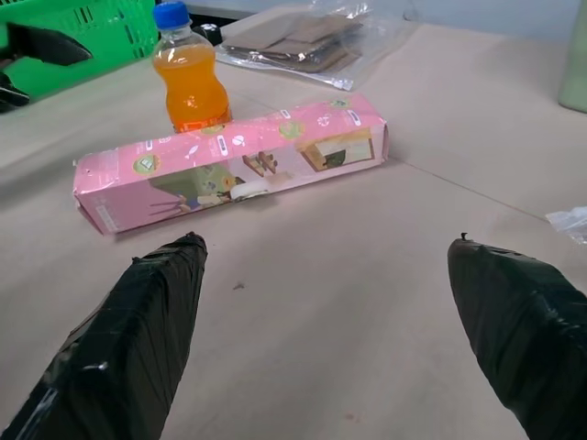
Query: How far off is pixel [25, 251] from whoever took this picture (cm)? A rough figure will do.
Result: Looks like 32 cm.
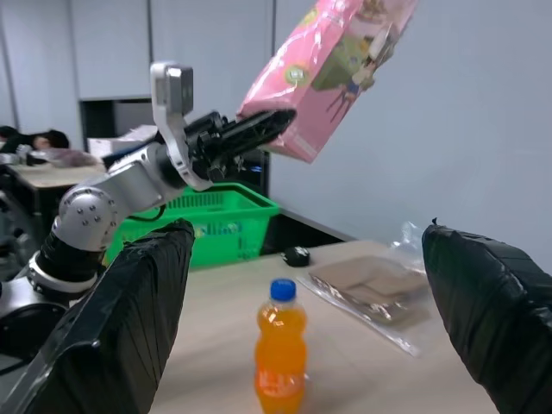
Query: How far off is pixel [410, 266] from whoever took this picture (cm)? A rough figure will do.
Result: Looks like 69 cm.
